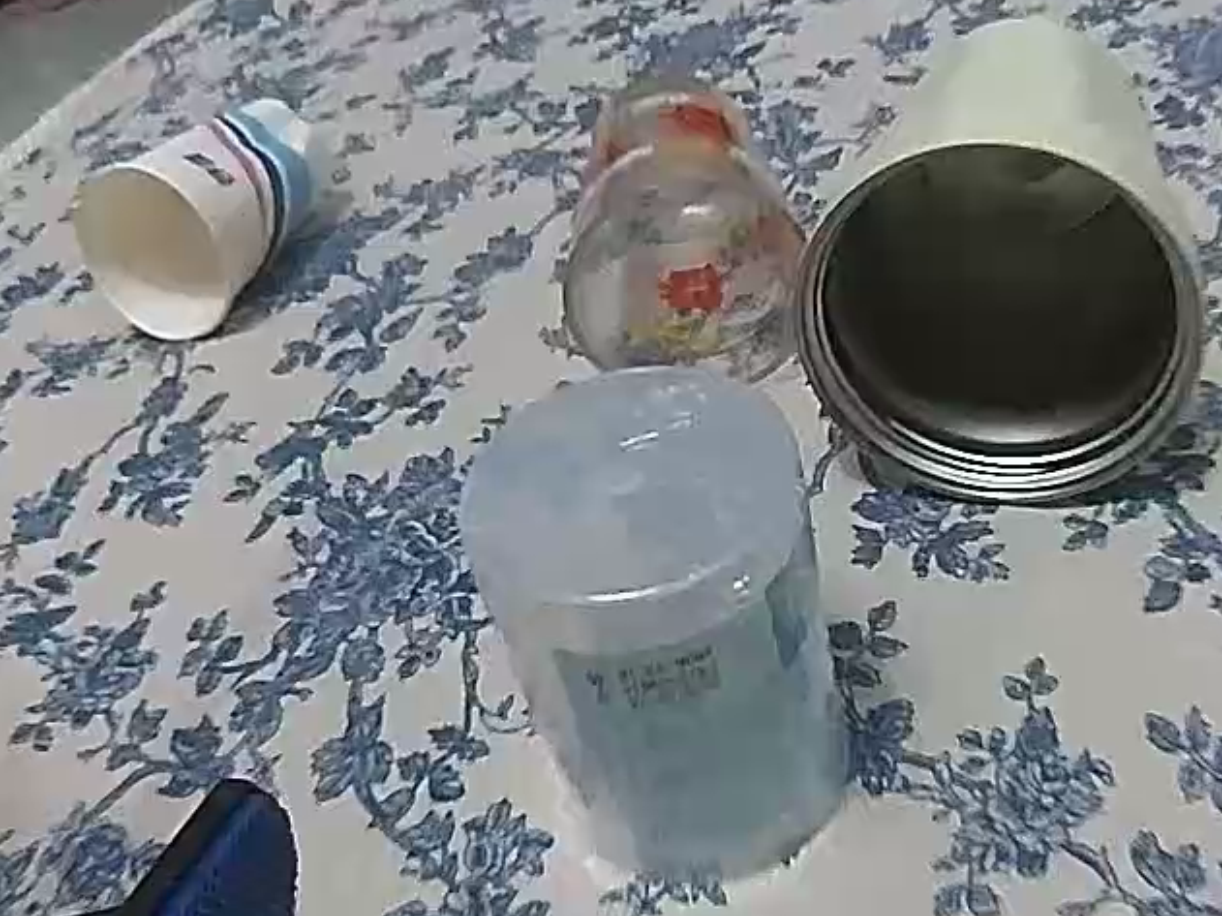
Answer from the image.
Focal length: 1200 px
If the gripper picked up the white paper cup at <175, 227>, would it bring it closer to the camera or farther from the camera to place it at the translucent plastic cup at <638, 533>? -> Closer.
Is the translucent plastic cup at <638, 533> more than 0.02 metres in width? -> Yes.
Which horizontal direction in the frame leads the translucent plastic cup at <638, 533> to the white paper cup at <175, 227>? -> Left.
